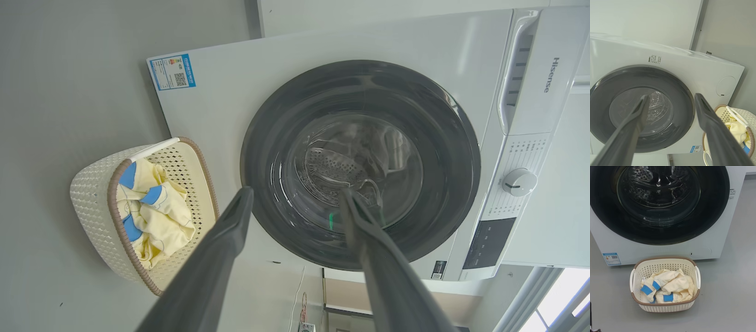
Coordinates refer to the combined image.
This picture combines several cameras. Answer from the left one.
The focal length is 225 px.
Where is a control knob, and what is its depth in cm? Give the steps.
Location: (518, 182)
Edges: (507, 174), (531, 191)
Span in pixels = sqrt((531 - 507)^2 + (191 - 174)^2) = 29 px
True span: about 5.9 cm
Distance from the camera = focal length * true span / span in pixels = 225 * 5.9 / 29 = 45.8 cm
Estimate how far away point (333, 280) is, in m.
4.752
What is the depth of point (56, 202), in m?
0.374
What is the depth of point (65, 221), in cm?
38.8
